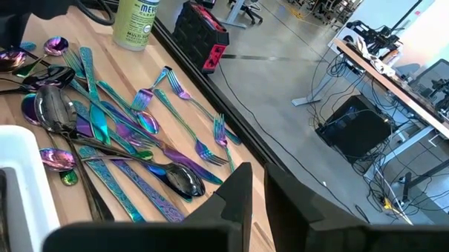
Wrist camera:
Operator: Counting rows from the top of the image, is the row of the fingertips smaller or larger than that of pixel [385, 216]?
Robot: smaller
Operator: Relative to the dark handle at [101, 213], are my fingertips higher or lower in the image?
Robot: higher
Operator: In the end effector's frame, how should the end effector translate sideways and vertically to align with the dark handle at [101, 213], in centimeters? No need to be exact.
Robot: 16 left, 13 down
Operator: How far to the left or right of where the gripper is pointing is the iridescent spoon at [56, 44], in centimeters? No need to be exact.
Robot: 30 left
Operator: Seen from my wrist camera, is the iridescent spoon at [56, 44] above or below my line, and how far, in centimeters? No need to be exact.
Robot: 5 up
